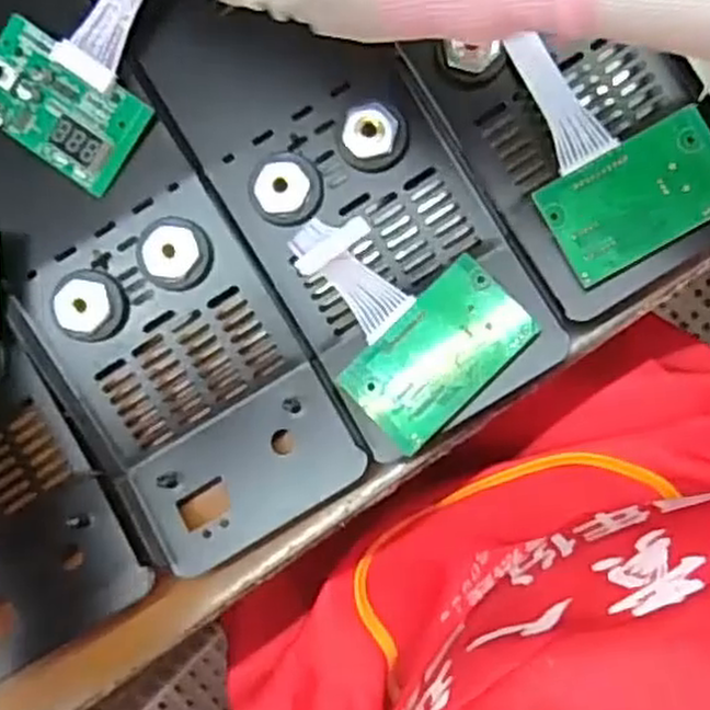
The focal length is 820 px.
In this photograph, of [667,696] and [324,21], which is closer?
[667,696]

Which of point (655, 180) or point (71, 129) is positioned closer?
point (655, 180)

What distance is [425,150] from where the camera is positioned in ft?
1.15

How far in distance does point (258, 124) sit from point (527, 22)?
0.519 feet

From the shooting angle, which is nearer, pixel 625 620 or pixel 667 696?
pixel 667 696

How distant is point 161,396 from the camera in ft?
1.22

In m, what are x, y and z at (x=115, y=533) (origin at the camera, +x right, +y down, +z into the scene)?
(-0.099, 0.075, 0.359)

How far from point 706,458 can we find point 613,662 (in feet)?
0.67

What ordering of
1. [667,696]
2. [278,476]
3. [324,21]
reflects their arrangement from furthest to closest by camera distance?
[278,476] → [324,21] → [667,696]

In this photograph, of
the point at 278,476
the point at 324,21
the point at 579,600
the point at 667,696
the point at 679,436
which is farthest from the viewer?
the point at 679,436

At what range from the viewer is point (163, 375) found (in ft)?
1.21

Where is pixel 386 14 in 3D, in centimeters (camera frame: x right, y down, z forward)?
(1.0, -10.3, 24.9)

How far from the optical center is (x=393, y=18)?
249 millimetres

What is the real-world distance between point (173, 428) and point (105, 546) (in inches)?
2.20

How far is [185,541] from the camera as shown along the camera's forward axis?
14.17 inches

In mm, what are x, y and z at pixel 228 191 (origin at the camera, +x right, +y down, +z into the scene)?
(-53, -70, 360)

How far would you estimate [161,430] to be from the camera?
371 millimetres

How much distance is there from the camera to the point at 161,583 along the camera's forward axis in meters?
0.36

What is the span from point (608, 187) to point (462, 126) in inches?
2.65

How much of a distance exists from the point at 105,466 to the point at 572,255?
0.22m

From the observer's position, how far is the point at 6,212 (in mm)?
379

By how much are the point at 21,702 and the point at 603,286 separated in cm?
31.4

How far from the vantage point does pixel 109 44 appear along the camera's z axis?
1.165ft
